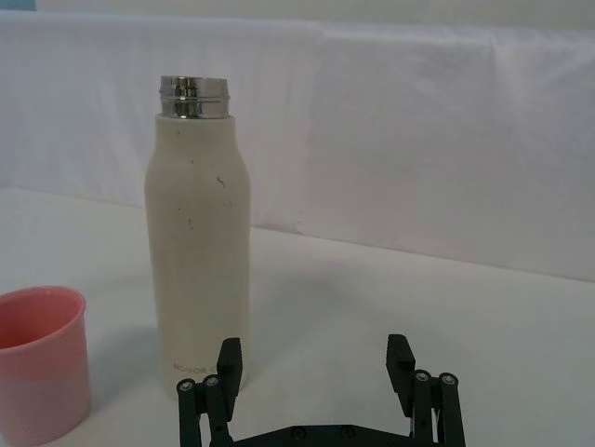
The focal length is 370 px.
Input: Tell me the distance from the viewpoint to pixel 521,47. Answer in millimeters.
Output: 410mm
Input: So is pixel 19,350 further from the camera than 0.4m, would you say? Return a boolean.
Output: false
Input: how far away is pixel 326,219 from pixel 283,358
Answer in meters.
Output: 0.266m
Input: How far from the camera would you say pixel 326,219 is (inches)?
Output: 21.5in
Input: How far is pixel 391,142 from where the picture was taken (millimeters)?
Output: 477mm
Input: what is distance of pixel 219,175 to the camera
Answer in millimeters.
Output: 210mm
